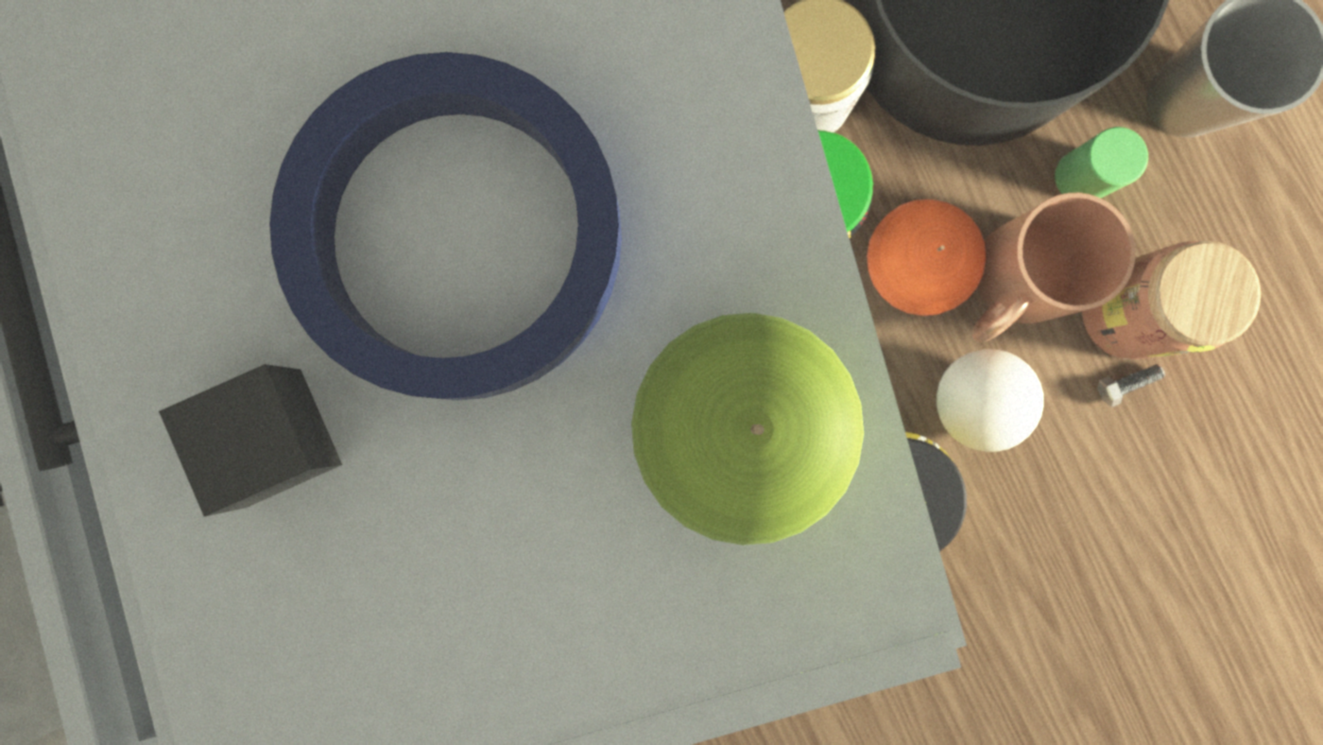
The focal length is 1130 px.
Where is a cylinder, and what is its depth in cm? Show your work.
Location: (1103, 164)
Endpoints: (1058, 186), (1143, 143)
Apparent size = sqrt((1143 - 1058)^2 + (186 - 143)^2) = 95 px
Physical size ≈ 6.8 cm
Depth = focal length * physical size / apparent size = 1130 * 6.8 / 95 = 80.9 cm
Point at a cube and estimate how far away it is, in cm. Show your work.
Location: (249, 439)
Endpoints: (182, 467), (318, 408)
Apparent size = sqrt((318 - 182)^2 + (467 - 408)^2) = 148 px
Physical size ≈ 4.1 cm
Depth = focal length * physical size / apparent size = 1130 * 4.1 / 148 = 31.3 cm
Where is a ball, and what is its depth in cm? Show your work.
Location: (989, 400)
Endpoints: (936, 400), (1042, 400)
Apparent size = 1042 - 936 = 106 px
Physical size ≈ 7.0 cm
Depth = focal length * physical size / apparent size = 1130 * 7.0 / 106 = 74.6 cm
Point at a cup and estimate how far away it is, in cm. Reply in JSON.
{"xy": [1244, 63], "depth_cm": 81.4}
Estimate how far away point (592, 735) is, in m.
0.34
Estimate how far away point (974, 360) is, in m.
0.79
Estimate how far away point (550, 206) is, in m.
0.35
